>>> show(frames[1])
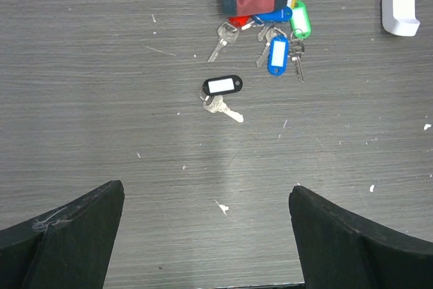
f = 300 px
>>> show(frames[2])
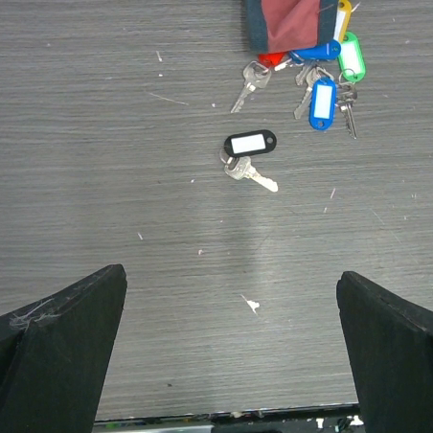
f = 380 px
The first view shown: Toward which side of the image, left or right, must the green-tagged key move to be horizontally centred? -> left
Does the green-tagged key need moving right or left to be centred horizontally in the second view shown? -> left
